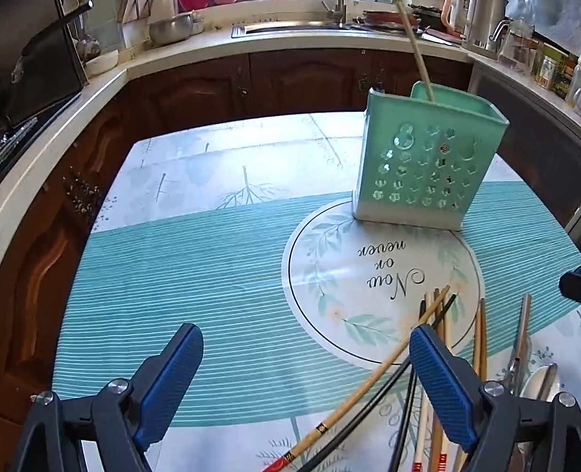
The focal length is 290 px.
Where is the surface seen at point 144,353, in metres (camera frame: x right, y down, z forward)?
(-0.126, 0.098, 0.210)

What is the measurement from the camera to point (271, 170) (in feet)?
1.221

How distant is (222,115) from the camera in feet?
2.543

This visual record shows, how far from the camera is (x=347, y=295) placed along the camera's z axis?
24.2cm

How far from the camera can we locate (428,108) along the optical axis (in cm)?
19.5

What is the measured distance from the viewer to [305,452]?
15.6 cm

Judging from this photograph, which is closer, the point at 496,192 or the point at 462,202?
the point at 462,202

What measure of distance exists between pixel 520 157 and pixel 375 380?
2.648 ft

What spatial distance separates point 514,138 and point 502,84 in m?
0.173

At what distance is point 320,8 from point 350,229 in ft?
3.945

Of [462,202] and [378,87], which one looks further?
[378,87]

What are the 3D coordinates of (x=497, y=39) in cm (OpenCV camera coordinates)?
(71.1, -71.0, 63.8)

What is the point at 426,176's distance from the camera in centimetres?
24.3

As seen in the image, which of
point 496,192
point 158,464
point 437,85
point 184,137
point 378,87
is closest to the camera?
point 158,464

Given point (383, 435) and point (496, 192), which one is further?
point (496, 192)

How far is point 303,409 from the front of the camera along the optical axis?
17.9cm

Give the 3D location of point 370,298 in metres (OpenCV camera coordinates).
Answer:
(0.069, 0.054, 0.238)

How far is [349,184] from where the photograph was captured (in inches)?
13.63

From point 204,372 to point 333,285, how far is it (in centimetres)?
13.2

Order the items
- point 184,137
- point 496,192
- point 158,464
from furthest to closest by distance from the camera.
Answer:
point 184,137, point 496,192, point 158,464

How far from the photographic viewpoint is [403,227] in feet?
0.959

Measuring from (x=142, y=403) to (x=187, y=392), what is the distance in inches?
5.96

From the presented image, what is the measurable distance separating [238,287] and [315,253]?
80 mm
